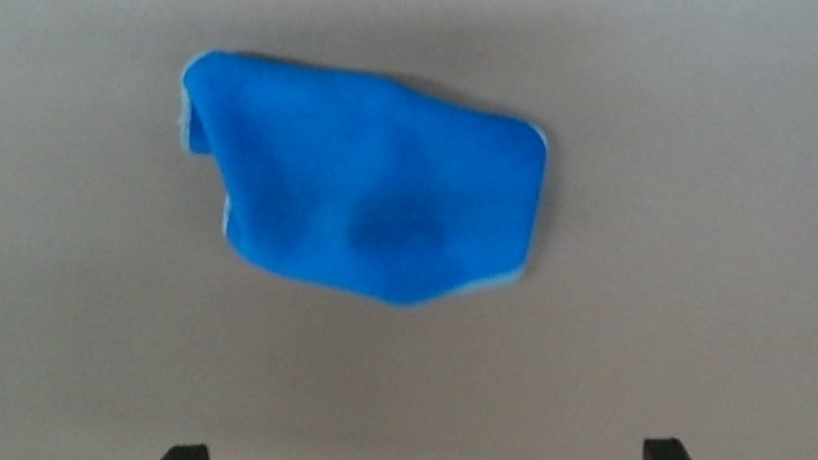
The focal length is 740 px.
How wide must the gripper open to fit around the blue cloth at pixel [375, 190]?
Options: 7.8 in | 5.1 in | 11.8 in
5.1 in
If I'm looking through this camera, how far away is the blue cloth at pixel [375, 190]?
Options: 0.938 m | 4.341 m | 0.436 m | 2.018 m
0.436 m
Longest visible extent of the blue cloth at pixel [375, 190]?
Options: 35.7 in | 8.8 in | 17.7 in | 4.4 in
8.8 in
